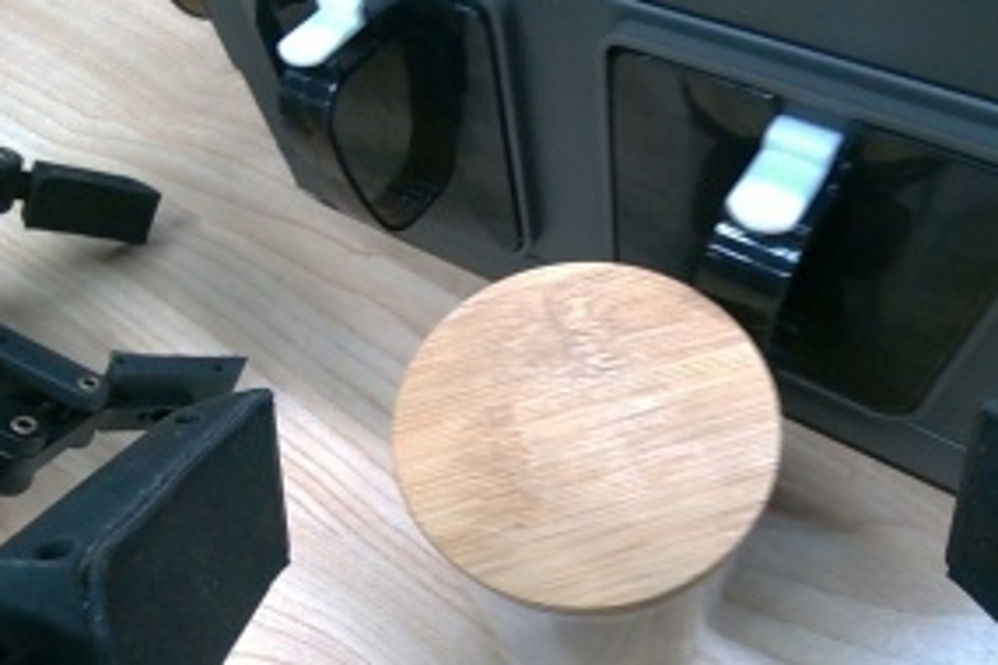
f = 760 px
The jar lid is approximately 6.7 cm in width.
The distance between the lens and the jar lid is 13.3 cm.
